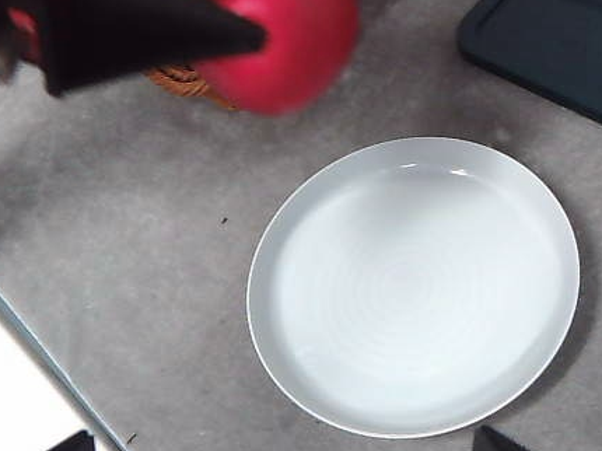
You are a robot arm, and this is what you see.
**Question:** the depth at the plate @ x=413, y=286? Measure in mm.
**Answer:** 367 mm

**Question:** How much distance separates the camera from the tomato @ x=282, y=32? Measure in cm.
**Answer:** 26 cm

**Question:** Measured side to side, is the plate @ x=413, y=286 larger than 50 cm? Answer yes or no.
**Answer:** no

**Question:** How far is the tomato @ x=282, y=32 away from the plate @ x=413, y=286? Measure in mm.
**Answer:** 167 mm

